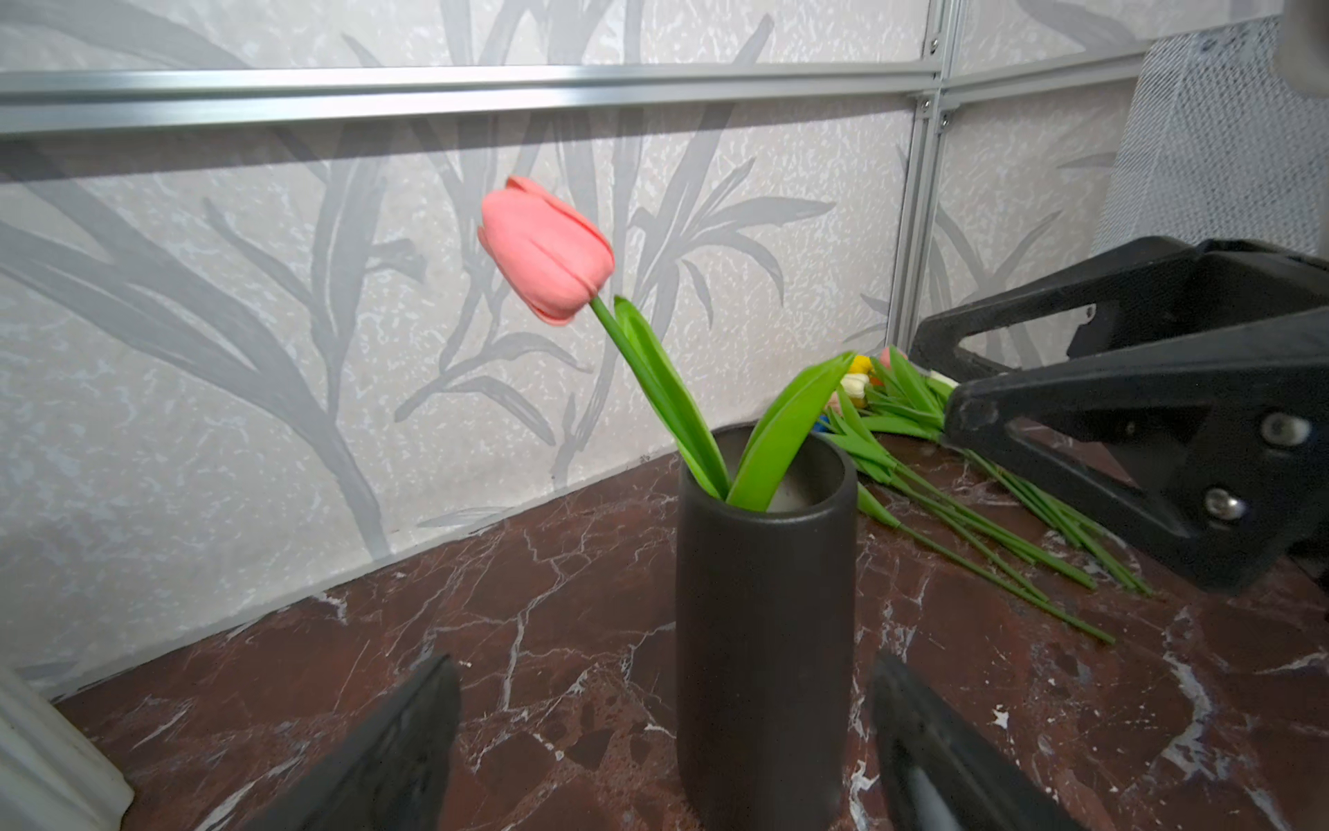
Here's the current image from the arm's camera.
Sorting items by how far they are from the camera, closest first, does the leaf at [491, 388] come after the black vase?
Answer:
Yes.
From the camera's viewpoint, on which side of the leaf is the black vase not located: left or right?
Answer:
Left.
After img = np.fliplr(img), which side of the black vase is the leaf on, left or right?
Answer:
Right.
